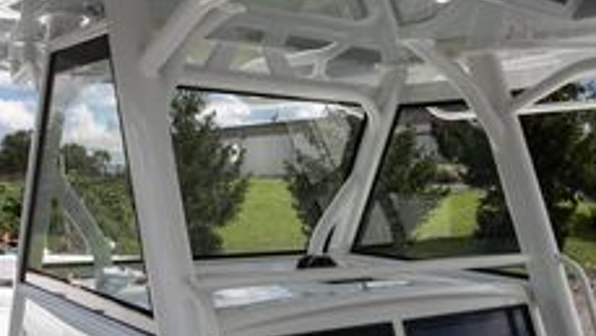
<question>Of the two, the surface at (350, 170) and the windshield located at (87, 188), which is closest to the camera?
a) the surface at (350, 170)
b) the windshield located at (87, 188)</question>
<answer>b)</answer>
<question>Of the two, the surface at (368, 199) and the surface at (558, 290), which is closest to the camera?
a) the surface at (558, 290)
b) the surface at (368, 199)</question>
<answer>a)</answer>
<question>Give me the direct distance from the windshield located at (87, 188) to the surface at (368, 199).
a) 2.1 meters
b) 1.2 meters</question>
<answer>b)</answer>
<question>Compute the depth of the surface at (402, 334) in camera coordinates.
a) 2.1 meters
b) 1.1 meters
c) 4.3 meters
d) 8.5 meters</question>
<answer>a)</answer>
